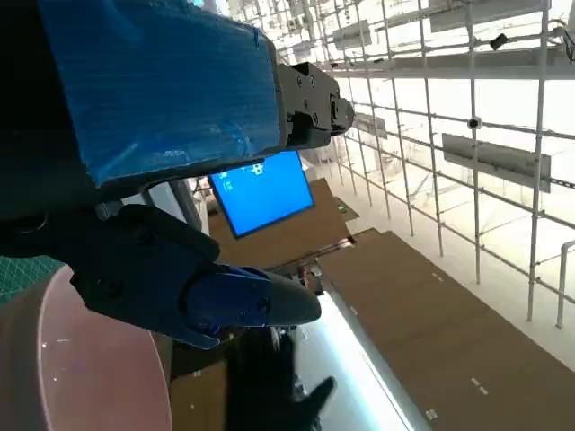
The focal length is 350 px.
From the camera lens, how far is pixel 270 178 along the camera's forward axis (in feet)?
4.41

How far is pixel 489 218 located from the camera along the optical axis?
11.006 ft

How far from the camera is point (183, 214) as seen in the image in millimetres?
1242

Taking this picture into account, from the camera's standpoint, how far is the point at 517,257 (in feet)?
10.20

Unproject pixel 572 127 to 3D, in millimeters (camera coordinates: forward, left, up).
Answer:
(2331, -1914, 601)

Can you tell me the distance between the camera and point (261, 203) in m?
1.36

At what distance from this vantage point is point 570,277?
2.70 metres

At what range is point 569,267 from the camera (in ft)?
8.89

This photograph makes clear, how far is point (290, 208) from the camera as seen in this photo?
1.40 m

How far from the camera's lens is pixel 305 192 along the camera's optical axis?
1.42 metres

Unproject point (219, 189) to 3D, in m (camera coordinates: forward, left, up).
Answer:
(1.292, 0.244, 0.102)
